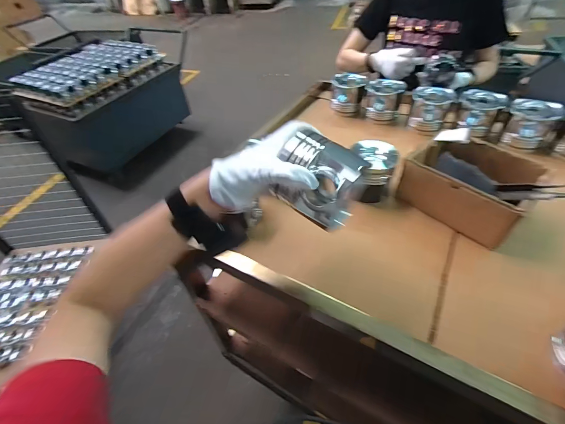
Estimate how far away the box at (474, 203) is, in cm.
53.1
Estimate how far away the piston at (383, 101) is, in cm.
79.3
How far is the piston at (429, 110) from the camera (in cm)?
74.4
